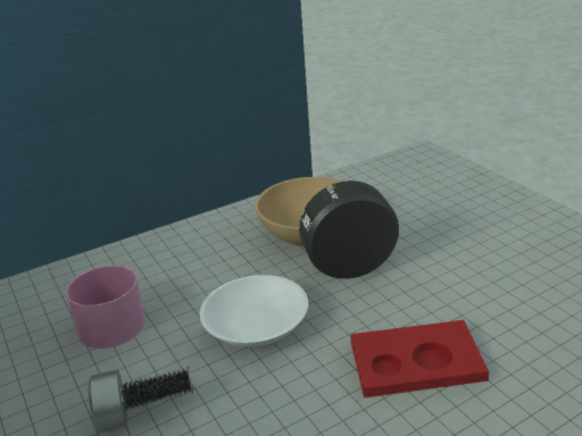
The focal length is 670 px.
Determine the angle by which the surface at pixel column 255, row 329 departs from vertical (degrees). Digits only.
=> 90
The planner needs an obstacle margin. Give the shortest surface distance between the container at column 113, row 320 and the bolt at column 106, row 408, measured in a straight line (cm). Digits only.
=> 6
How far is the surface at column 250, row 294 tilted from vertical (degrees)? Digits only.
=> 47
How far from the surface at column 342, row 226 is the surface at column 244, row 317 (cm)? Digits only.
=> 11
